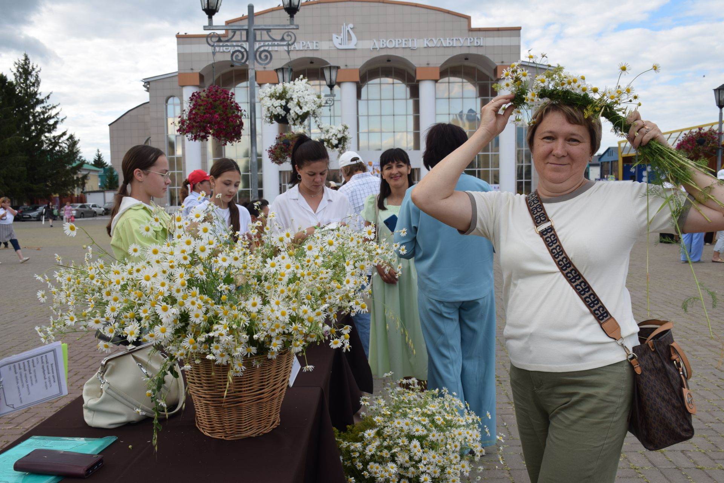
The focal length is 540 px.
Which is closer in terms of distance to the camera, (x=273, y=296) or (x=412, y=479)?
(x=273, y=296)

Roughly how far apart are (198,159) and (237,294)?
32.2 m

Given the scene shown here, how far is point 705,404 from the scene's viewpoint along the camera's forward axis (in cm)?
446

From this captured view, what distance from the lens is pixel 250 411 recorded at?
6.00ft

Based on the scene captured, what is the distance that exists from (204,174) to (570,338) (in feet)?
17.4

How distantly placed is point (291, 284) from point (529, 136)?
120cm

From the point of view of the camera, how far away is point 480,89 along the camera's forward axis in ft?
111

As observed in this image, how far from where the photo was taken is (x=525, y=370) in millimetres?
2109

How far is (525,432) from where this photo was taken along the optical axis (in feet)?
7.31

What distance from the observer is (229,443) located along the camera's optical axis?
1.82 meters

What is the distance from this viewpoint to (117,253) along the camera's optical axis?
3.03 m

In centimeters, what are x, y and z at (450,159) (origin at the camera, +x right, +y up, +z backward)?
(36, 34, -221)

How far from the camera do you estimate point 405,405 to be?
2969mm

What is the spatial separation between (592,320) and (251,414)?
4.06 feet

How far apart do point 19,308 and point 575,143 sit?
9.92m

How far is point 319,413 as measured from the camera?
2.18 m

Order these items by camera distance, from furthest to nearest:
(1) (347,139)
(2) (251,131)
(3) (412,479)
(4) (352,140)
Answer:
(4) (352,140), (1) (347,139), (2) (251,131), (3) (412,479)

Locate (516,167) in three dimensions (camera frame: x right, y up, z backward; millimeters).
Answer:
(9577, 4596, -33500)

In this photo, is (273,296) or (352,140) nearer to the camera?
(273,296)

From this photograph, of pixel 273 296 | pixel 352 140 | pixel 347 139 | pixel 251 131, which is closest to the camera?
pixel 273 296

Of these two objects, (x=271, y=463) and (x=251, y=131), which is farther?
(x=251, y=131)

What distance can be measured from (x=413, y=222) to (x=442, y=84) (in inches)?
1248

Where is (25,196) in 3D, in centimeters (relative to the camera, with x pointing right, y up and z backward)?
(-3076, 408, -4931)
